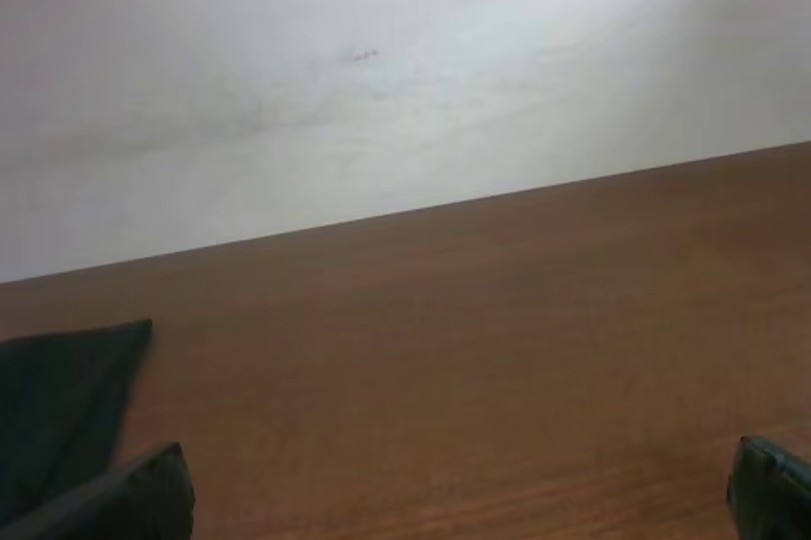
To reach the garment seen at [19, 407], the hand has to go left.
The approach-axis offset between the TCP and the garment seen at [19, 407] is 23 cm.
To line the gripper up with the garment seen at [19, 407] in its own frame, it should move 31 cm left and 18 cm down.
